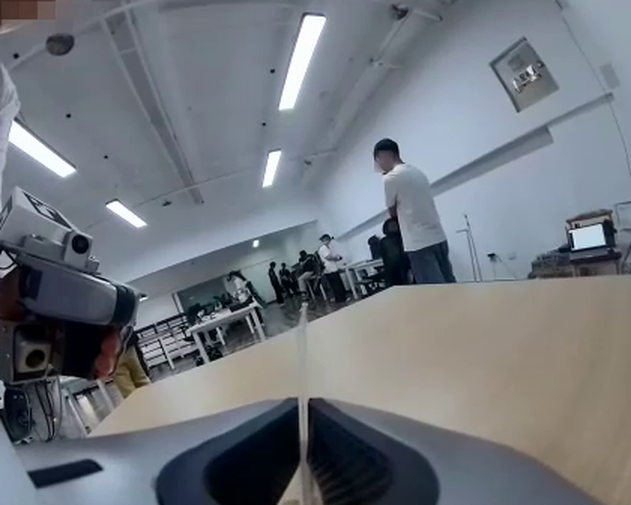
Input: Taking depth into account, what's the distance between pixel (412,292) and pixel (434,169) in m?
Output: 2.66
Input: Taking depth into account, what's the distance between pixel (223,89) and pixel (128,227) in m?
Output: 4.21
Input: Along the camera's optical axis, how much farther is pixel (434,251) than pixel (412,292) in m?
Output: 0.93
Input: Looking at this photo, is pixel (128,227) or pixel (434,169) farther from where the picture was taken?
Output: pixel (128,227)
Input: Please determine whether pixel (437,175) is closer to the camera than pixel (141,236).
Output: Yes
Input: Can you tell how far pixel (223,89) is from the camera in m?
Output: 2.60
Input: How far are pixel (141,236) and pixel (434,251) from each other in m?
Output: 6.01
